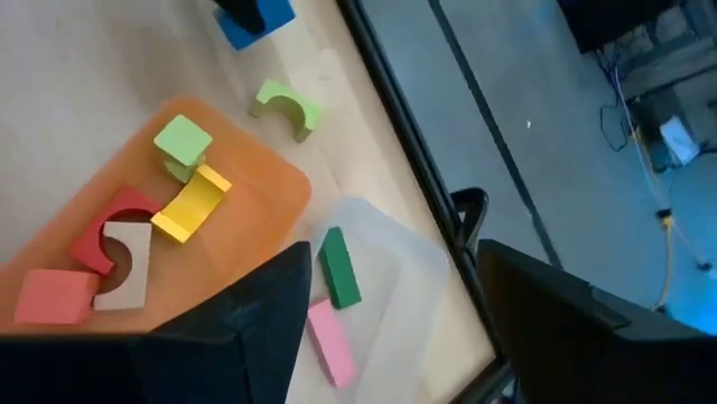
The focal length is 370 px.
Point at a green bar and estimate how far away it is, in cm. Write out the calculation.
Pixel: (337, 269)
Edges: (322, 272), (352, 263)
Size in pixels = sqrt((352 - 322)^2 + (272 - 263)^2) = 31 px
Real size ≈ 3.0 cm
Distance from the camera = focal length * real size / size in pixels = 370 * 3.0 / 31 = 35.8 cm
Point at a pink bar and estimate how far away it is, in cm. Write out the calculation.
Pixel: (327, 341)
Edges: (317, 348), (345, 338)
Size in pixels = sqrt((345 - 317)^2 + (348 - 338)^2) = 30 px
Real size ≈ 2.7 cm
Distance from the camera = focal length * real size / size in pixels = 370 * 2.7 / 30 = 33.3 cm
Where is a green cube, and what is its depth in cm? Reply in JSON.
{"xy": [182, 139], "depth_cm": 26.5}
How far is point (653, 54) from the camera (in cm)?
245.0
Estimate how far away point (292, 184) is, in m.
0.361
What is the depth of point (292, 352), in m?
0.087
